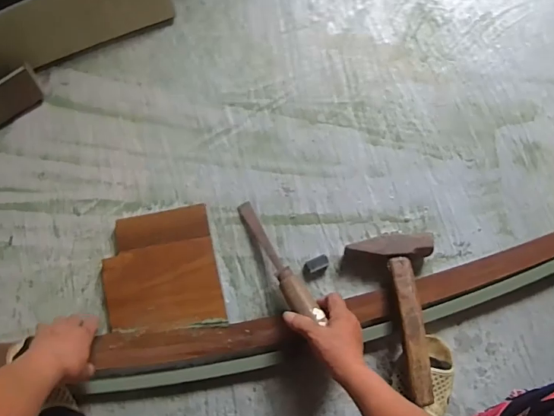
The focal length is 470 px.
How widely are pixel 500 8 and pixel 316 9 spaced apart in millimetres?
375

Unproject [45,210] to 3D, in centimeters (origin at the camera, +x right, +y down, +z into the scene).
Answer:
(-36.8, 1.5, 68.4)

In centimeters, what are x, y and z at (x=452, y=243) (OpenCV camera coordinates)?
(26.3, 6.0, 67.4)

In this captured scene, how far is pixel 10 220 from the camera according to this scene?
67.6 cm

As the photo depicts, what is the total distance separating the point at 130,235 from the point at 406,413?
0.45 m

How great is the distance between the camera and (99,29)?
689mm

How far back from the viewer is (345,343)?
54.1 centimetres

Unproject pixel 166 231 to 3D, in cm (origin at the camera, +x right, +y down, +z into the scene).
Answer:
(-15.8, 3.6, 65.7)

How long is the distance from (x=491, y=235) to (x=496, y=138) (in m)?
0.17

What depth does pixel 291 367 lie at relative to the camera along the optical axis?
24.75 inches

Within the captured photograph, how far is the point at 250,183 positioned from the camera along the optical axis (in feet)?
2.26

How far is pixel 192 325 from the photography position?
2.069ft

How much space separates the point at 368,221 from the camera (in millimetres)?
681

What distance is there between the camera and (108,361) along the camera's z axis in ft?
2.00

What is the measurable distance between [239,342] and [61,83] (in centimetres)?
52.2

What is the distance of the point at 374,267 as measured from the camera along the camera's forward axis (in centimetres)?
66.7
